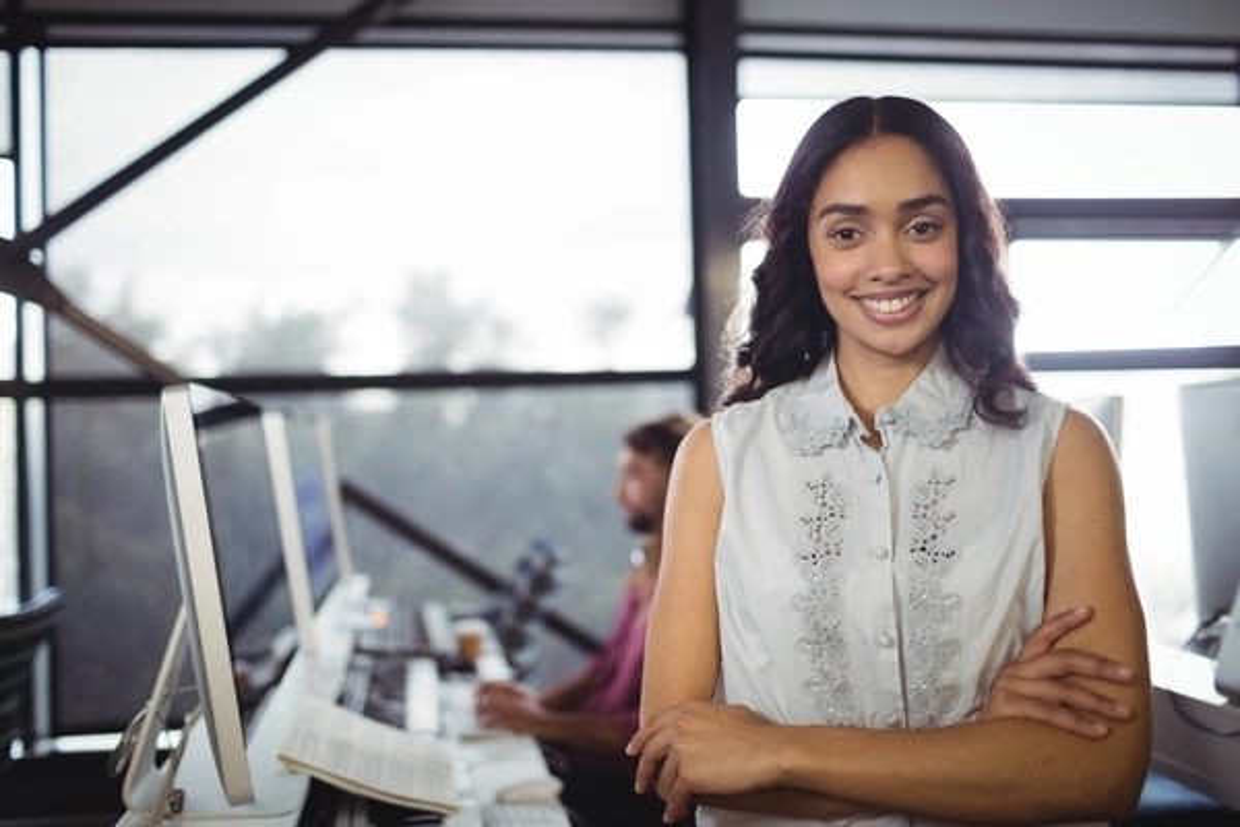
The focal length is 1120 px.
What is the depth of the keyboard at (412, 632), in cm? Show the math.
Edge pixels: (355, 635), (456, 640)
Physical span ≈ 31.2 cm
Span in the image = √((456 - 355)² + (640 - 635)²) = 101 px
Distance from the camera = focal length × physical span / span in the image = 1120 × 31.2 / 101 = 346.0 cm
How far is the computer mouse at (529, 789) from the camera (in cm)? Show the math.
Edge pixels: (498, 789), (562, 789)
Physical span ≈ 11.2 cm
Span in the image = 562 - 498 = 64 px
Distance from the camera = focal length × physical span / span in the image = 1120 × 11.2 / 64 = 196.0 cm
